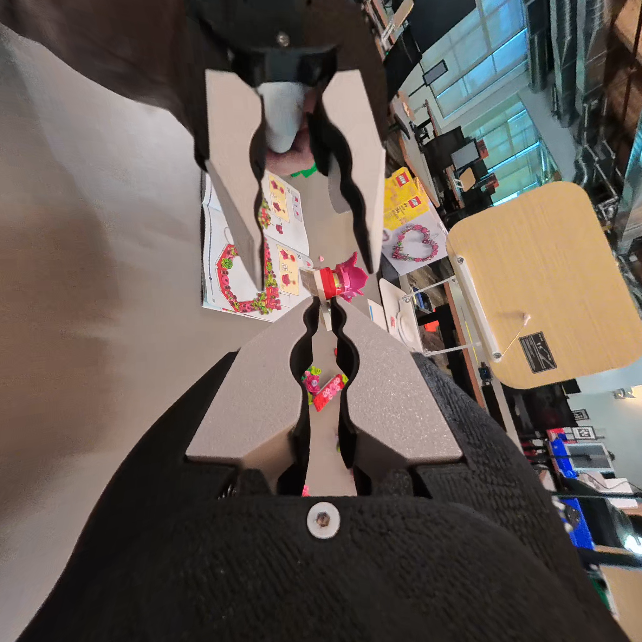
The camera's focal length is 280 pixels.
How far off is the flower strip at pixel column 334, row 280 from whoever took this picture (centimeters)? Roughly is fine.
15
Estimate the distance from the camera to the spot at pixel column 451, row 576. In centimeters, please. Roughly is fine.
4
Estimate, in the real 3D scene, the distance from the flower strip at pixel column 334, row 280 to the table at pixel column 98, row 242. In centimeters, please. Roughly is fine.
20
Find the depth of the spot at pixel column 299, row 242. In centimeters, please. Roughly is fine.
43
